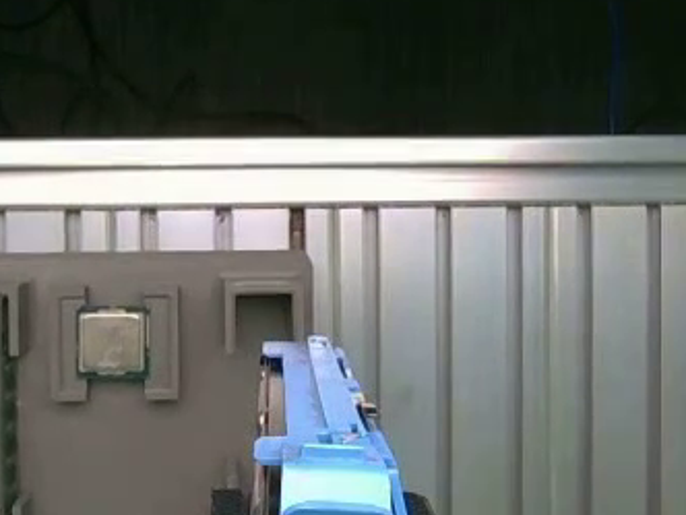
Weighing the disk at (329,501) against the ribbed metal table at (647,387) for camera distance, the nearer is the disk.
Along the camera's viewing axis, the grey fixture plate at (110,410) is 42.6 cm out.
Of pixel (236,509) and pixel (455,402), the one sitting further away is pixel (455,402).
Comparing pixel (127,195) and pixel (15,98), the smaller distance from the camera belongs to pixel (127,195).
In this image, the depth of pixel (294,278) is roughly 43.2 cm.
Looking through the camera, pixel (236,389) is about 43.4 cm away.
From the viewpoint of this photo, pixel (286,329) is 41.8 cm away.
